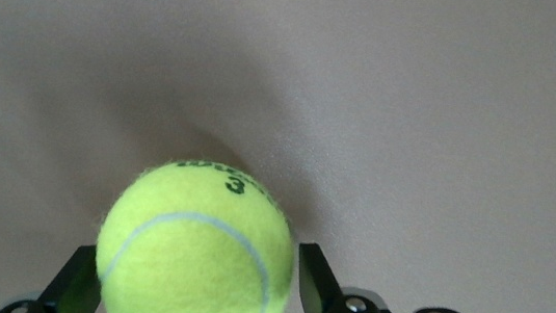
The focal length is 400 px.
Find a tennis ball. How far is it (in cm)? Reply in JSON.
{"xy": [194, 244], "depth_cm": 10.7}
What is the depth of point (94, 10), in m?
0.163
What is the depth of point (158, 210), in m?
0.111
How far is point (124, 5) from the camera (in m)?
0.163
